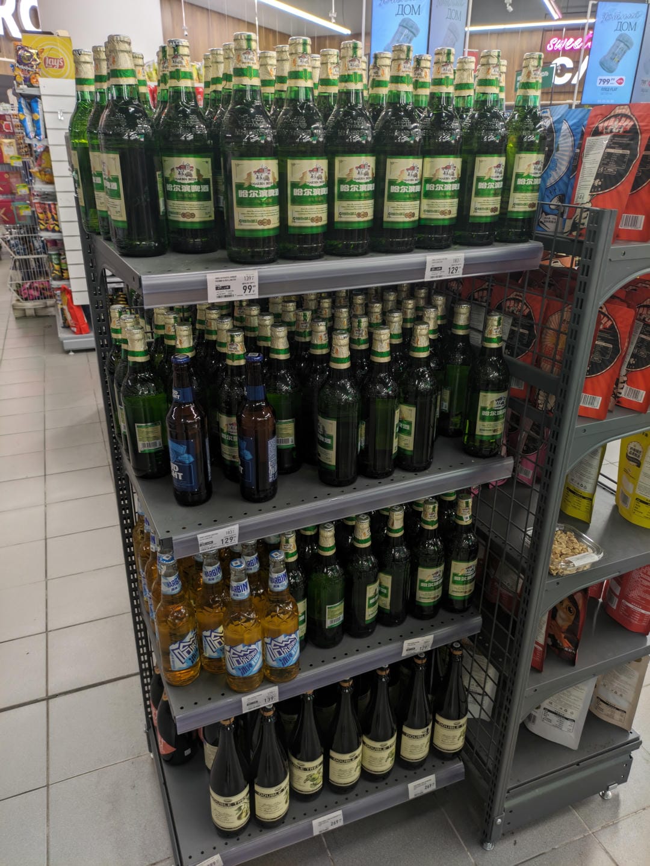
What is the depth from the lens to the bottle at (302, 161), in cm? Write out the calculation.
Edges: (298, 36), (304, 260)
Physical span across the line of sight ~ 30.7 cm
Span in the image = sqrt((304 - 298)**2 + (260 - 36)**2) = 224 px
Focal length ~ 620 px
Depth = focal length * physical span / span in the image = 620 * 30.7 / 224 = 85.0 cm
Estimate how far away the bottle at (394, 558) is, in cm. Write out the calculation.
Edges: (395, 506), (393, 626)
Physical span across the line of sight ~ 24.7 cm
Span in the image = sqrt((395 - 393)**2 + (626 - 506)**2) = 120 px
Depth = focal length * physical span / span in the image = 620 * 24.7 / 120 = 127.6 cm
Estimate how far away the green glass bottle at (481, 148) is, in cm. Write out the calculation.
Edges: (491, 49), (477, 246)
Physical span across the line of sight ~ 31.1 cm
Span in the image = sqrt((491 - 477)**2 + (246 - 49)**2) = 197 px
Depth = focal length * physical span / span in the image = 620 * 31.1 / 197 = 97.9 cm
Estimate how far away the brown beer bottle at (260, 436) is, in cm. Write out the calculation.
Edges: (254, 352), (261, 503)
Physical span across the line of sight ~ 24.7 cm
Span in the image = sqrt((261 - 254)**2 + (503 - 352)**2) = 151 px
Depth = focal length * physical span / span in the image = 620 * 24.7 / 151 = 101.4 cm
